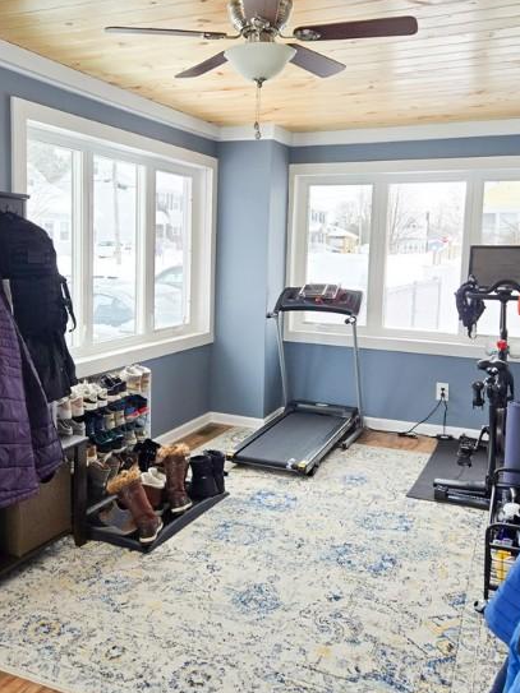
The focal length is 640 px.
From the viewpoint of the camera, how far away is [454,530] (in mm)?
3570

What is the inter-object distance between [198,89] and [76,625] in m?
2.96

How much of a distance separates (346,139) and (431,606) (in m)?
3.61

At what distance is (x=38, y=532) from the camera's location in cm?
298

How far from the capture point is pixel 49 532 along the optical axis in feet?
10.00

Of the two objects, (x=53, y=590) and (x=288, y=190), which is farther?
(x=288, y=190)

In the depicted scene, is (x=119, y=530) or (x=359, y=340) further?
(x=359, y=340)

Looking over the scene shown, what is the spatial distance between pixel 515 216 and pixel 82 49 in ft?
11.1

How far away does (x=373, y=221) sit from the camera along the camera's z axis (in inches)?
206

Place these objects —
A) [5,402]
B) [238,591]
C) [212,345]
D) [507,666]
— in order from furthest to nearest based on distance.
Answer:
[212,345] > [238,591] > [5,402] > [507,666]

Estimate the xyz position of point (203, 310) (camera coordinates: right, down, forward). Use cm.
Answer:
(-47, -30, 525)

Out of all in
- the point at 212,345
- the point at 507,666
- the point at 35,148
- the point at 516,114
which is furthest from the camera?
the point at 212,345

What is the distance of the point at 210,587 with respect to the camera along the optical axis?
2.87 m

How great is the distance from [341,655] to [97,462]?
65.0 inches

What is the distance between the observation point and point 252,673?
2.34m

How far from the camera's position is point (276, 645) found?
251 centimetres

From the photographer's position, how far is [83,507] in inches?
125

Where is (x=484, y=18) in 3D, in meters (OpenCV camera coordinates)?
(0.94, -1.37, 2.61)

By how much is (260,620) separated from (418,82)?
115 inches

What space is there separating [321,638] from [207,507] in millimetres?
1273

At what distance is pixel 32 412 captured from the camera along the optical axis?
2.60 m

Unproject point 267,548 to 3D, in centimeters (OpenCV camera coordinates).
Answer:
(3, 100, 327)

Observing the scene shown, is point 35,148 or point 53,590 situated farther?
point 35,148
